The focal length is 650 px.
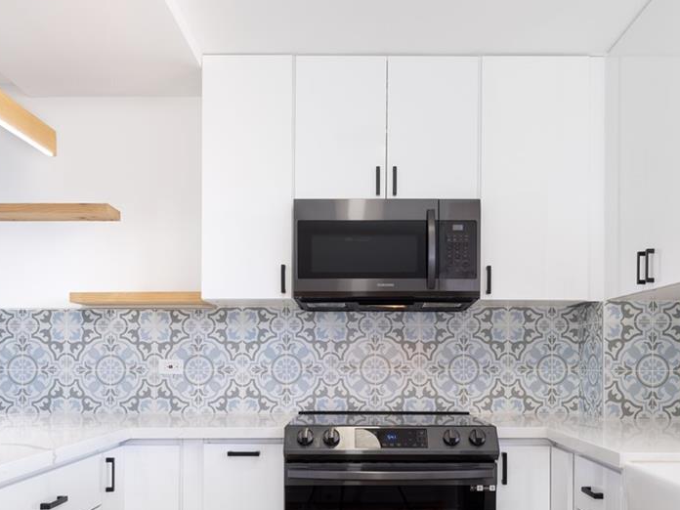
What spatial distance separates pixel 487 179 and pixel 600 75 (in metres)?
0.63

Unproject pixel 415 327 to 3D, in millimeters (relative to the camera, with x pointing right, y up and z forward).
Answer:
(352, -345, 2949)

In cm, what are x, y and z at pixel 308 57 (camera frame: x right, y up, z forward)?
(-12, 77, 278)

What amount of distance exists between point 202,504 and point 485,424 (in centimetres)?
110

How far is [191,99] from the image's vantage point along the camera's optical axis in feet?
10.5

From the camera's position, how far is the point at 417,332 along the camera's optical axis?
294 cm

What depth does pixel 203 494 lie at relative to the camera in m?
2.40

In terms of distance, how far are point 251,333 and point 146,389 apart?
55cm

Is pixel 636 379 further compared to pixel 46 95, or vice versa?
pixel 46 95

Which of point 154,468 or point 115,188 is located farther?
point 115,188

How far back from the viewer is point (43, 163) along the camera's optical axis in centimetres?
316

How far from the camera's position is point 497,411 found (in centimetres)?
285

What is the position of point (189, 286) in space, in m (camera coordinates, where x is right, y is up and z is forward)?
(-0.68, -0.16, 3.05)

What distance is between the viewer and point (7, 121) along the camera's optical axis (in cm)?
215

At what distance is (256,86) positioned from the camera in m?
2.77

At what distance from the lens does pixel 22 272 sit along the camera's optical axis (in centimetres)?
309

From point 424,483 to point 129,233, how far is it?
1.77 metres

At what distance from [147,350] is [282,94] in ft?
4.22

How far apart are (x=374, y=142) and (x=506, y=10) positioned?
0.67m

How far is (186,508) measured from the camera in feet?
7.87

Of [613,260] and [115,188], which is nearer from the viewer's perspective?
[613,260]
